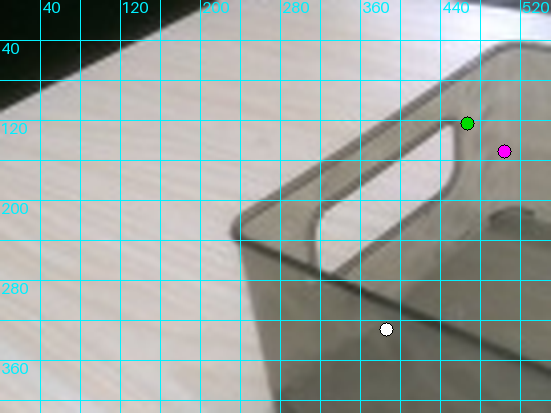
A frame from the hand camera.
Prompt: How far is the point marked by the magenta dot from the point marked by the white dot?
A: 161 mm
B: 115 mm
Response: A

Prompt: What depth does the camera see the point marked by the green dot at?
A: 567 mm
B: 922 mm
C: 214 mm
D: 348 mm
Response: D

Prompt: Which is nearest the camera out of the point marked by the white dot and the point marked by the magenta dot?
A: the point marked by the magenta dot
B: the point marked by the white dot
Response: B

